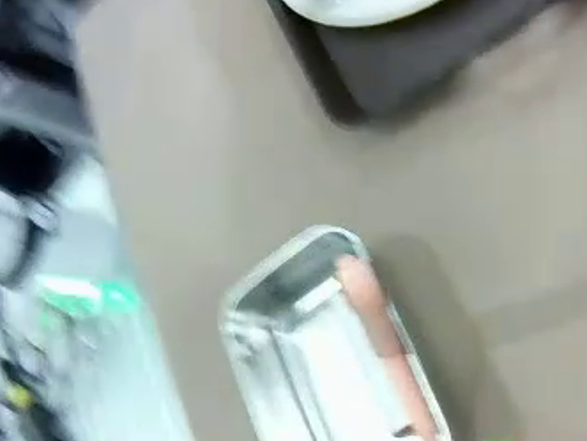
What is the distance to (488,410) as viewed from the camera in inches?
15.30

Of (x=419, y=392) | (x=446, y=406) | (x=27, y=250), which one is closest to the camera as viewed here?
(x=419, y=392)

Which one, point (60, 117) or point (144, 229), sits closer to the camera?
point (144, 229)

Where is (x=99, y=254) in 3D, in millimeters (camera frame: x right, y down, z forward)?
(-263, 42, 846)

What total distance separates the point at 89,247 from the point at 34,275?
0.085 m

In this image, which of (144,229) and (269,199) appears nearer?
(269,199)

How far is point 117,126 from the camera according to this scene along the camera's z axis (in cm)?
68.8

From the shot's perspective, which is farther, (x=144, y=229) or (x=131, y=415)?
(x=131, y=415)

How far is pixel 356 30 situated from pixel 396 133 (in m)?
0.103

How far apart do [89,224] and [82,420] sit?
0.281 meters

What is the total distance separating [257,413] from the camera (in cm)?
42.9

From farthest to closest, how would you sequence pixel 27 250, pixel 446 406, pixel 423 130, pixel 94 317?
pixel 94 317, pixel 27 250, pixel 423 130, pixel 446 406

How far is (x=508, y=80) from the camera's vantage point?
434 mm

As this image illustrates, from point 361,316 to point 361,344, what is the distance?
0.072 m

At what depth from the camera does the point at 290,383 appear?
472 mm

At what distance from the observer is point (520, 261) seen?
1.314 ft

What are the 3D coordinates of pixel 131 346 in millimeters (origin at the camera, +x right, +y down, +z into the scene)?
(-214, 162, 815)

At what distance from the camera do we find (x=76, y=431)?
2.813 ft

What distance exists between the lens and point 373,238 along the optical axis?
471 mm

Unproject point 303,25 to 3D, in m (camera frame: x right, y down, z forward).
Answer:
(0.008, -0.170, 0.544)

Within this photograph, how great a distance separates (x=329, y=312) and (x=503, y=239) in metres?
0.142

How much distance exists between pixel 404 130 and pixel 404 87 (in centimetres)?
3.3

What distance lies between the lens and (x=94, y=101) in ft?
2.399
